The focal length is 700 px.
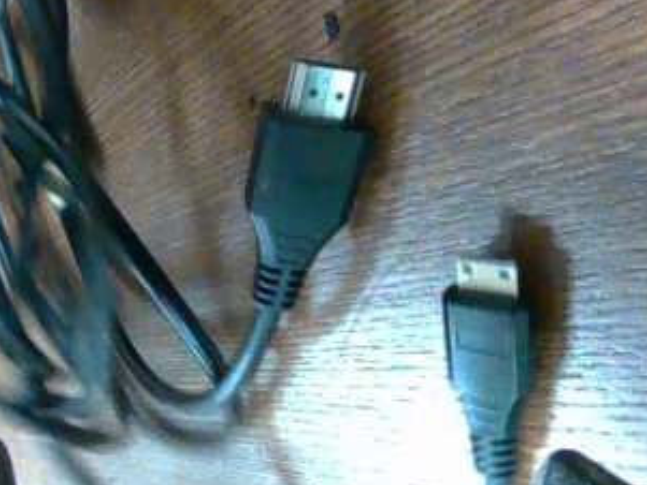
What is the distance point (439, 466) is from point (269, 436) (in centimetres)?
6.2

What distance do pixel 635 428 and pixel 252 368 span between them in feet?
0.33

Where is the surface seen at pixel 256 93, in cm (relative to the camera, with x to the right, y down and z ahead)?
(-1.5, -3.4, 15.7)

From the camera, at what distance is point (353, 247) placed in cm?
15.3

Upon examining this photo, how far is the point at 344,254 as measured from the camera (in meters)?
0.16

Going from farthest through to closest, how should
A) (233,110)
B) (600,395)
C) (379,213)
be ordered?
1. (233,110)
2. (379,213)
3. (600,395)

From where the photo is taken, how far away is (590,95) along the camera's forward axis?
107mm

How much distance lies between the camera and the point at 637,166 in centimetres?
10.6

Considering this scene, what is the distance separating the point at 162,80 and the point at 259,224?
0.198ft

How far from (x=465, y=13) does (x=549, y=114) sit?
0.071 ft

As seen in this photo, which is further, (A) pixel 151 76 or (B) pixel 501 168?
(A) pixel 151 76

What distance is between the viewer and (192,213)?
0.19 metres

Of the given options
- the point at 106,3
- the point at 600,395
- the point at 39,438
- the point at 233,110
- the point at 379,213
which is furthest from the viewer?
the point at 39,438

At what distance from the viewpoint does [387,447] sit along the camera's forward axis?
169 mm

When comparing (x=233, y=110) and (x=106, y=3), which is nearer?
(x=233, y=110)

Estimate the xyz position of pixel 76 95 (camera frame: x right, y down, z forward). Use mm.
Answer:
(-78, -47, 215)

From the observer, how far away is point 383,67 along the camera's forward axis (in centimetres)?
13.1

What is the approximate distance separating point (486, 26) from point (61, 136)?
14.5cm

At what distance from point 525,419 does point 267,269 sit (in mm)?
60

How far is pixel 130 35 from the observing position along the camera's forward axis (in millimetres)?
183

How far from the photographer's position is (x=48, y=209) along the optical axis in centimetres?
24.0

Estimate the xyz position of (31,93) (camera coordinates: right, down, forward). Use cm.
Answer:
(-9.4, -4.8, 21.8)
